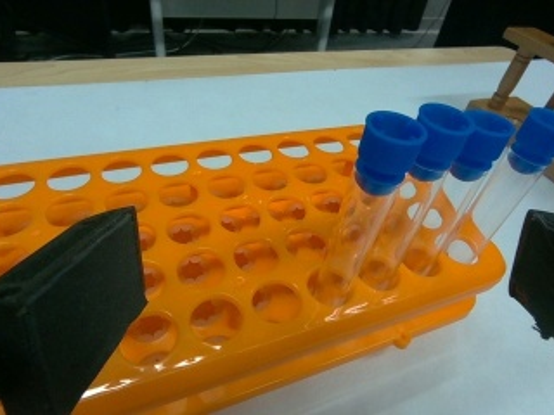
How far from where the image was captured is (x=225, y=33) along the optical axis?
6.873ft

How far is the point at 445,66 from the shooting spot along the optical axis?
18.48 inches

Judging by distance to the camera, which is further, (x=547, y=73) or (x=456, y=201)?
(x=547, y=73)

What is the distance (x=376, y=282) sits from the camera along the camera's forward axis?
14.9 cm

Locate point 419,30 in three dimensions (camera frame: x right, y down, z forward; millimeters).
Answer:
(985, -1222, 2545)

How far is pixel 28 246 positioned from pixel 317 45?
1.84 metres

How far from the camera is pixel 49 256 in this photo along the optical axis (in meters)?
0.06

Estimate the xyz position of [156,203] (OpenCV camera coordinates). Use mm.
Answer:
(-53, -2, 169)

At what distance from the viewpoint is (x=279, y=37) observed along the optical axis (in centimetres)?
216.0

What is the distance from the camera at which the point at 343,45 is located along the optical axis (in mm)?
2190

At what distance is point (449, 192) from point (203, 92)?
0.27m

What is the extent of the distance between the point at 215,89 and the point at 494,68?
1.230ft

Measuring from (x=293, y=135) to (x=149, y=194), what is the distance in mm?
91

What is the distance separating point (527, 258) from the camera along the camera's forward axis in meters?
0.08

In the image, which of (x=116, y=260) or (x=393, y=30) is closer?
(x=116, y=260)

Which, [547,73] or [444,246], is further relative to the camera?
[547,73]

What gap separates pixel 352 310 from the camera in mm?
140
